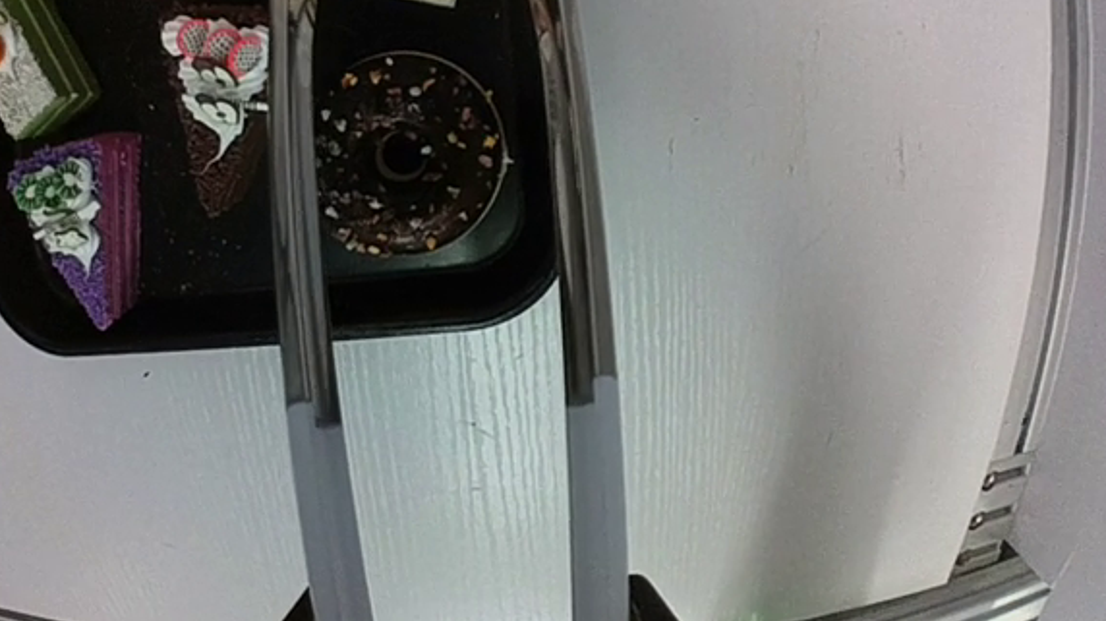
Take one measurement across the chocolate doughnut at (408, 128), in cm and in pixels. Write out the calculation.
True size ≈ 6.5 cm
Opposite edges: (399, 52), (421, 252)
Size in the image = sqrt((421 - 399)^2 + (252 - 52)^2) = 201 px
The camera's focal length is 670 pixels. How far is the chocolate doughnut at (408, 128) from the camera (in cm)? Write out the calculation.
Distance = focal length * true size / size in the image = 670 * 6.5 / 201 = 21.7 cm
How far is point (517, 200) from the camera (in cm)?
23.9
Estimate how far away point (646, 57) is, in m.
0.224
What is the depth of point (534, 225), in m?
0.235
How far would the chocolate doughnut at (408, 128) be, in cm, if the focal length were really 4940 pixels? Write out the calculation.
Distance = focal length * true size / size in the image = 4940 * 6.5 / 201 = 159.8 cm
